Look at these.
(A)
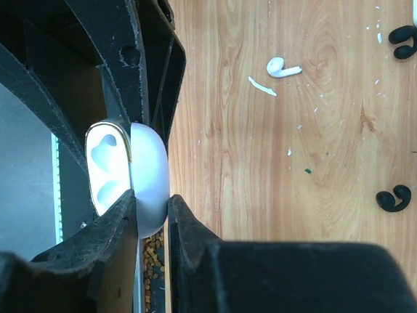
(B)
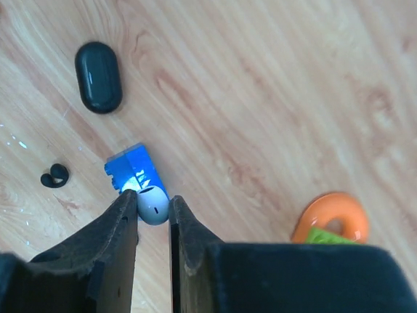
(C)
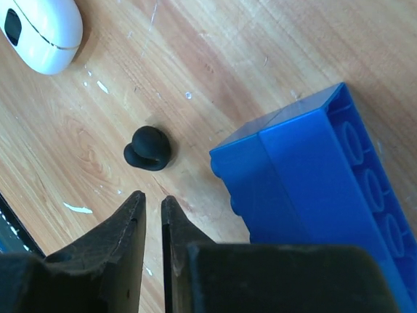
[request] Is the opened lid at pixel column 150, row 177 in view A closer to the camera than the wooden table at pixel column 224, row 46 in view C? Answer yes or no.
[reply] No.
